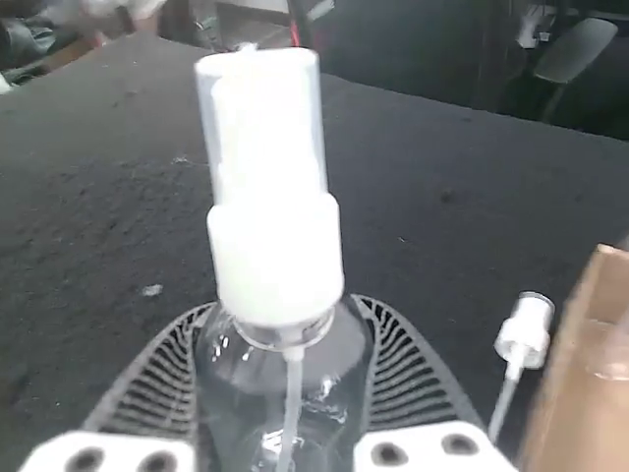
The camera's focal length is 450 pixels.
Give the depth of point x=49, y=60 relative to the camera. Answer in centimetres. Digits only.
109.3
How far does the camera sit from point x=249, y=429? Answer in centimetres. Digits only.
10.2
Using depth, how far is point x=537, y=381 from point x=486, y=415? Answer in centimetres. Digits only.
3.9
In this picture, how far from the camera is point x=523, y=134? Answer in centimetres. Digits only.
38.7
